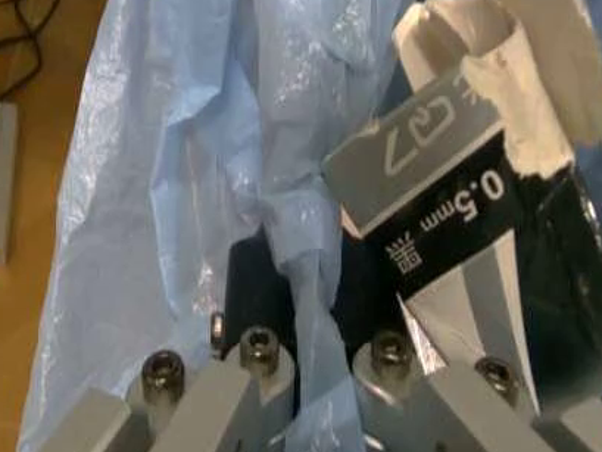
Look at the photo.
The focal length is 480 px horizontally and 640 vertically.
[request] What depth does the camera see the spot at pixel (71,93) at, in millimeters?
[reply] Around 1003mm
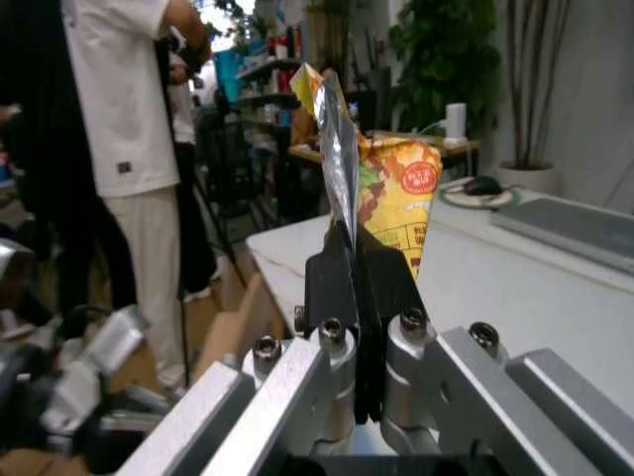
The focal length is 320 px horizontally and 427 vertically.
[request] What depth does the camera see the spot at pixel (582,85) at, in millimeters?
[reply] Around 2122mm
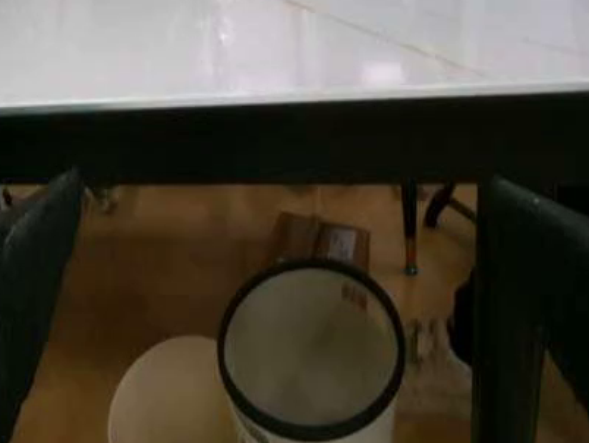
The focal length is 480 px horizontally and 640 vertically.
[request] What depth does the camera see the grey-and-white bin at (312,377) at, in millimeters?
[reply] Around 718mm
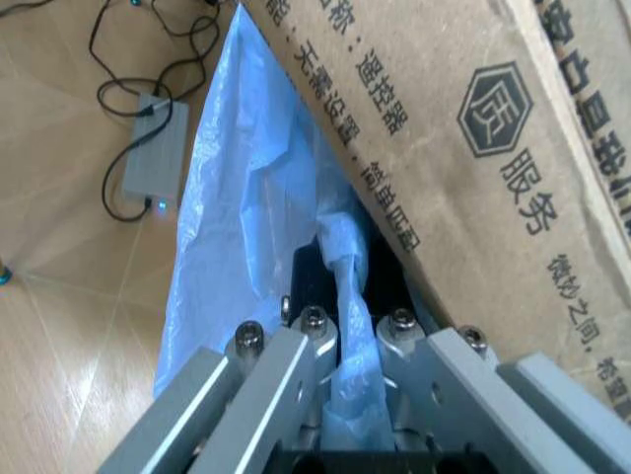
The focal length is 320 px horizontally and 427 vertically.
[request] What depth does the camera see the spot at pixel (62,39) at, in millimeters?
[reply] Around 927mm
